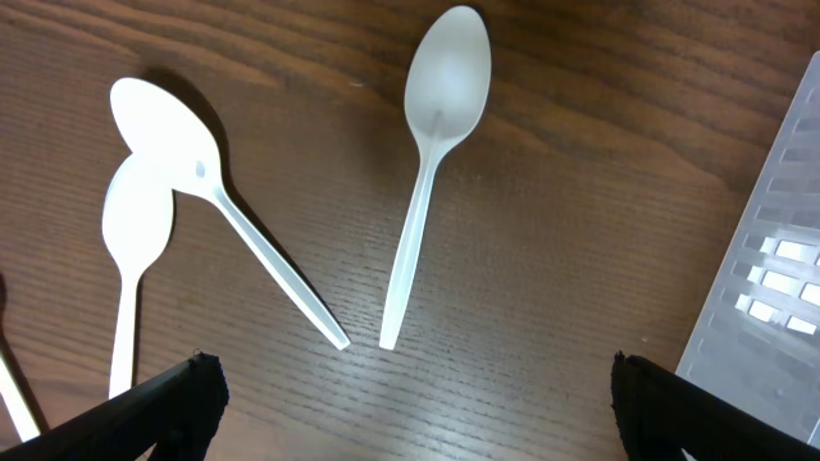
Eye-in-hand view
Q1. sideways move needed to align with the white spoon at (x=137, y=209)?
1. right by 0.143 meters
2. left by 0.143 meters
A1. 2

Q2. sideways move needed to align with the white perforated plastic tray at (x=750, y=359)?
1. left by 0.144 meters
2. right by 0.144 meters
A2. 2

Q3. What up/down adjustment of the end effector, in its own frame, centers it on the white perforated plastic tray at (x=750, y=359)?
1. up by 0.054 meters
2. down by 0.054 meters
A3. 2

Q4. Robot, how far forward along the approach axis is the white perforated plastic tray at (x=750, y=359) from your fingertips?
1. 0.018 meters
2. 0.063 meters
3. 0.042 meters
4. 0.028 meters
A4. 2

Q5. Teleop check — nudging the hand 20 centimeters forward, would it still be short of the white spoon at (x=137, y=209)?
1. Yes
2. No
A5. 2

